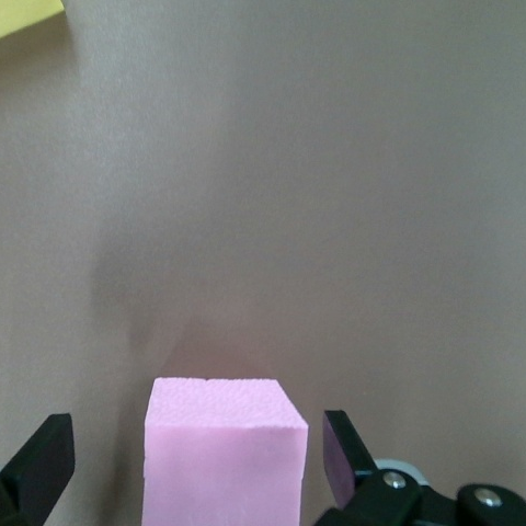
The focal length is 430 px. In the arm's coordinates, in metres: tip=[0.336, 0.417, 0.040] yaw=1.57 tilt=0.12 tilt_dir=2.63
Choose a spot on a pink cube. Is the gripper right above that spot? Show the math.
Pink cube: at (224, 449)
Going straight down, the gripper lands at: (198, 419)
Error right in the image ~ 0.009 m
Error up in the image ~ -0.004 m
Image right, in the arm's axes = (cos(yaw), sin(yaw)) = (cos(1.57), sin(1.57)) = (0.001, 1.000)
Image up, in the arm's axes = (-sin(yaw), cos(yaw)) = (-1.000, 0.001)
Move = error right * image right + error up * image up = 0.009 * (0.001, 1.000) + (-0.004) * (-1.000, 0.001) = (0.004, 0.009) m
Goal = tip + move = (0.336, 0.417) + (0.004, 0.009) = (0.340, 0.426) m
Distance to move = sqrt(0.004**2 + 0.009**2) = 0.010 m
Lined up (within 0.02 m)? 0.010 < 0.02, so yes
